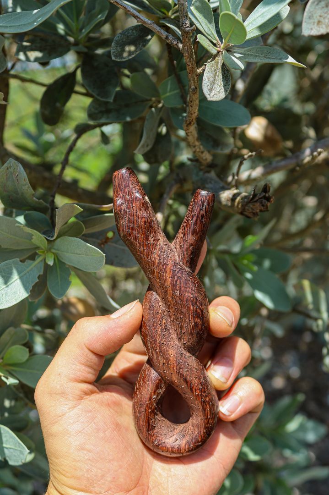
Tell me how long the twisted wood sculpture at (168, 316) is, end to end. Tell me briefly.
=> Roughly 15.2cm at its longest.
